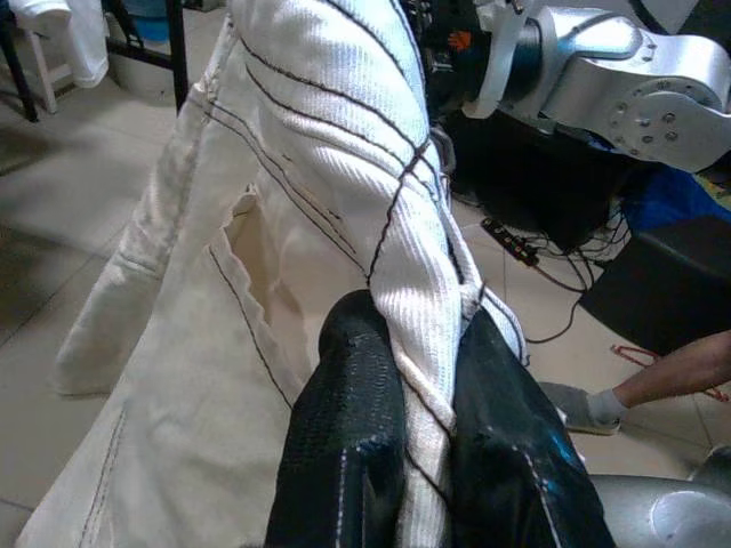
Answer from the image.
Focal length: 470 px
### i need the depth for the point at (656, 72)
233 mm

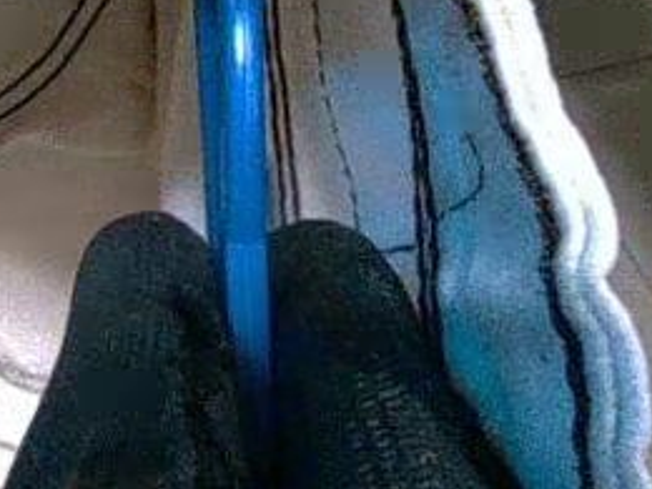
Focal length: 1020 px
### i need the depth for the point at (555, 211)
74 mm

